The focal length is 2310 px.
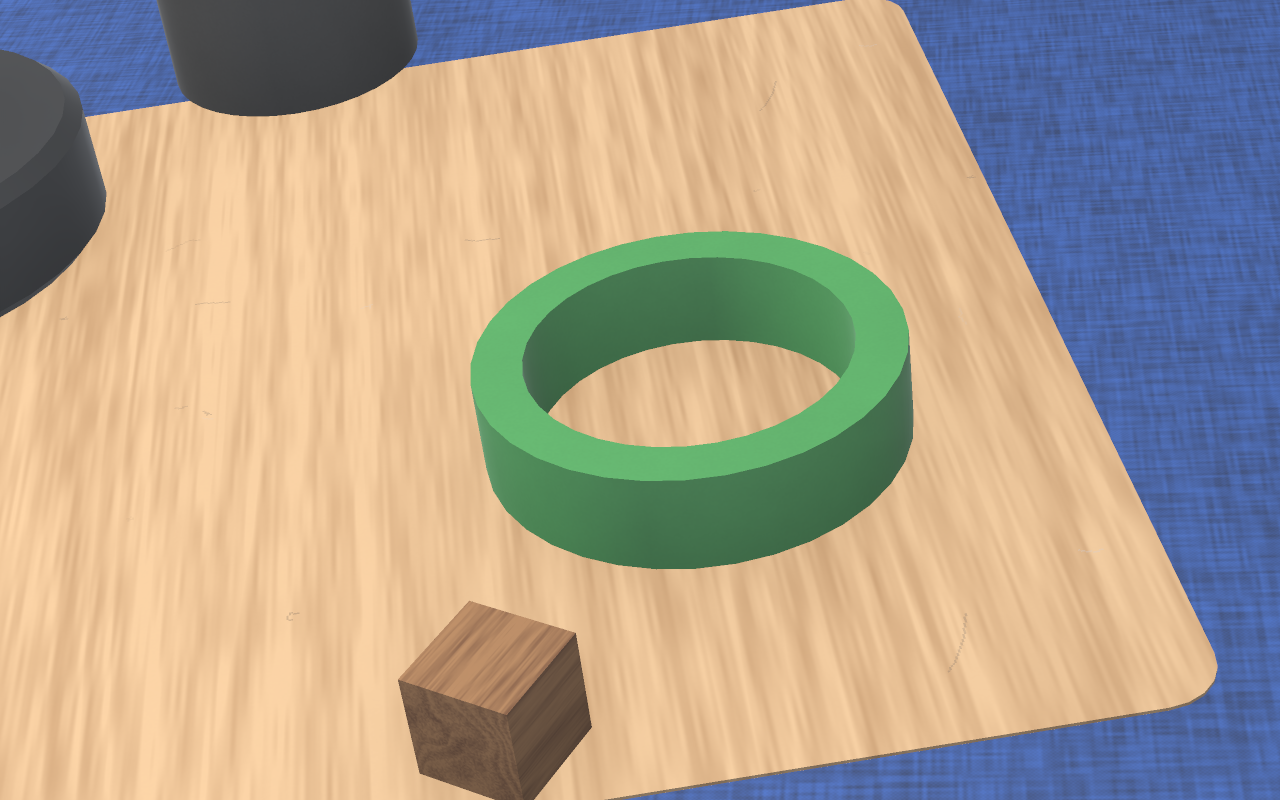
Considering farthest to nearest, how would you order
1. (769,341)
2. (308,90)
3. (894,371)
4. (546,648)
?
(308,90)
(769,341)
(894,371)
(546,648)

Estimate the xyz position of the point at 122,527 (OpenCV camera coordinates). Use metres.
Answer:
(-0.119, 0.029, 0.533)

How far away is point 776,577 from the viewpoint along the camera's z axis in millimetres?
492

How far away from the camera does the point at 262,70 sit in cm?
68.5

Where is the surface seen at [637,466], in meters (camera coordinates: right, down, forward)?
(-0.001, 0.014, 0.489)

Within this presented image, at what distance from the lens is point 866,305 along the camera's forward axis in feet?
1.74

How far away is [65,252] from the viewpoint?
2.049 feet

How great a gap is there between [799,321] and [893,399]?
55mm

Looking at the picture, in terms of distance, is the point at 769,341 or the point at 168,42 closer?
the point at 769,341

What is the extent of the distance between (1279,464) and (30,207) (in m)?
0.32

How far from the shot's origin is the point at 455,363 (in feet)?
1.88

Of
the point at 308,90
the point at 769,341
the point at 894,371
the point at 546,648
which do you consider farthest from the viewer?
the point at 308,90

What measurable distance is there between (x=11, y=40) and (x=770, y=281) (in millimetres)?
329

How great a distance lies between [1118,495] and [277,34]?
0.30 metres

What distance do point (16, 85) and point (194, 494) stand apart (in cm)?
17.1

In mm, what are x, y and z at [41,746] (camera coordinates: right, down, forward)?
(-123, 71, 474)

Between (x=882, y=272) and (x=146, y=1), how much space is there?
0.31 m

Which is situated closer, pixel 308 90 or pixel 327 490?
pixel 327 490

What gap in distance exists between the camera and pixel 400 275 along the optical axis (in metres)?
0.61

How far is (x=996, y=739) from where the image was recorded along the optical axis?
44.6 cm

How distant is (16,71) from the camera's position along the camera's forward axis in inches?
25.88

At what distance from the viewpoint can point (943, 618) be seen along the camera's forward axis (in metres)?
0.47

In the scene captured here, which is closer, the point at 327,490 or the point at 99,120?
the point at 327,490
